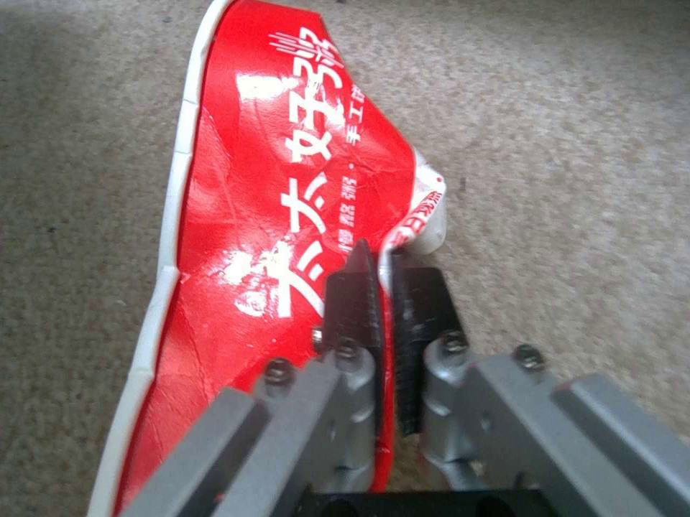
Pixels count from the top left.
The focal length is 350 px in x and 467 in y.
In terms of depth, which comes first from the camera: the spot at 358,340 or the spot at 236,85? spot at 358,340
distance camera the spot at 243,147
Use mm. 159
I need to know if the spot at 321,405 is closer than 100mm to the camera. Answer yes or no. yes
how far away is the spot at 352,426 from the camera in this shot
Use mm. 91
Depth to the spot at 312,443, please. Use mm. 71
depth from camera for the spot at 289,461
Use mm. 64
Measure the spot at 236,85 to the spot at 321,405, straight line. Use mm. 127
